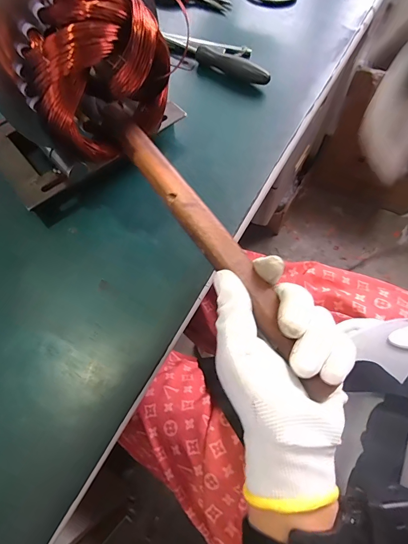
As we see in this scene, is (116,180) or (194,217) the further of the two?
(116,180)

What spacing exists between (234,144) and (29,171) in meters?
0.229

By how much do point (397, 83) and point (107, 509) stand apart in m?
1.032

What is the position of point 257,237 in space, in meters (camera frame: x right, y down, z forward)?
(0.189, -0.122, 1.213)

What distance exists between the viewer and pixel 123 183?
34.4cm

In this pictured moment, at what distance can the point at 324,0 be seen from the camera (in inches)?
20.53

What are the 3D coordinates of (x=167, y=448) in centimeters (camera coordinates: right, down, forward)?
(-4.9, 22.8, 43.6)

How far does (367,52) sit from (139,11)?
1032mm

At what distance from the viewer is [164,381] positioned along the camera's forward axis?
484 mm

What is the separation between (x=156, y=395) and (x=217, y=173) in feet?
1.010

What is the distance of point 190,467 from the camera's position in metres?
0.426

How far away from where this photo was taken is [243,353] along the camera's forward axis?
8.27 inches

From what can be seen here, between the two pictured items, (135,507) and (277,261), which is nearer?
(277,261)

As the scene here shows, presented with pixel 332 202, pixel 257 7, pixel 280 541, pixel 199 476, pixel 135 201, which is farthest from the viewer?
pixel 332 202

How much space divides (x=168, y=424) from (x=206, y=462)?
6.5 cm

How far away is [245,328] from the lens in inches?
8.60

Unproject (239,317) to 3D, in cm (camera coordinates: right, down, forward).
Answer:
(2.3, 3.0, 22.1)

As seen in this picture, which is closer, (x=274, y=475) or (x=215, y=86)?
(x=274, y=475)

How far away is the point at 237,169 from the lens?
1.256 ft

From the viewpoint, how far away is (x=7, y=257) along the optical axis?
1.072 ft

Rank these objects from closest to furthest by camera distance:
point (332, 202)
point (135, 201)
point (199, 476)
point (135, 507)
point (135, 201)
point (199, 476)
point (135, 507)
point (332, 202)

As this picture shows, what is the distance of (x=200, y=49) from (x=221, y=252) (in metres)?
0.330

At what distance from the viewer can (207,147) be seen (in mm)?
392
